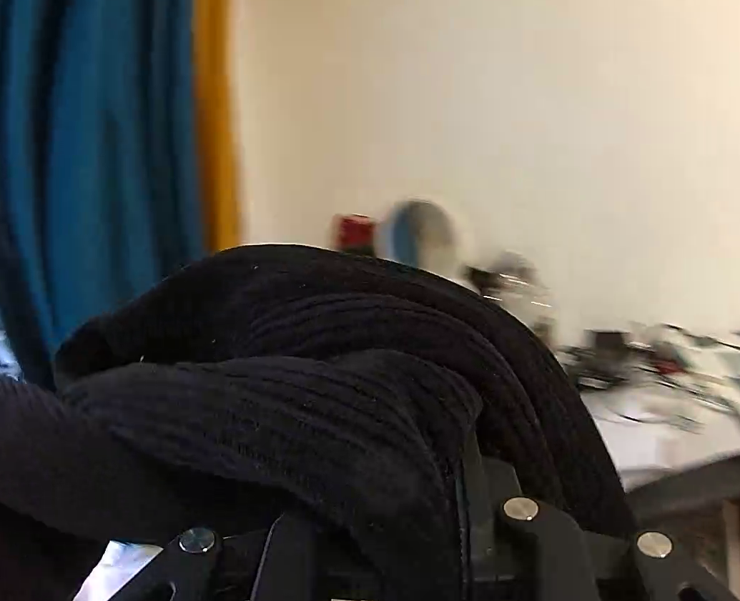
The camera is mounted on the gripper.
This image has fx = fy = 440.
With the spot at pixel (287, 589) set to zero depth, the spot at pixel (465, 205) sits at 87 centimeters.
The spot at pixel (548, 24) appears at a camera distance of 76 centimeters.
In the depth comparison of the spot at pixel (284, 81) and the spot at pixel (222, 450), the closer one is the spot at pixel (222, 450).
The range from the camera to the spot at pixel (635, 351) is 88 centimeters.
The vector from the spot at pixel (284, 81) to the spot at pixel (222, 450) has a length of 102 centimeters.
The range from the camera to the spot at pixel (396, 95) is 89 centimeters.
The distance from the spot at pixel (287, 589) to the spot at pixel (635, 351) is 103 centimeters.
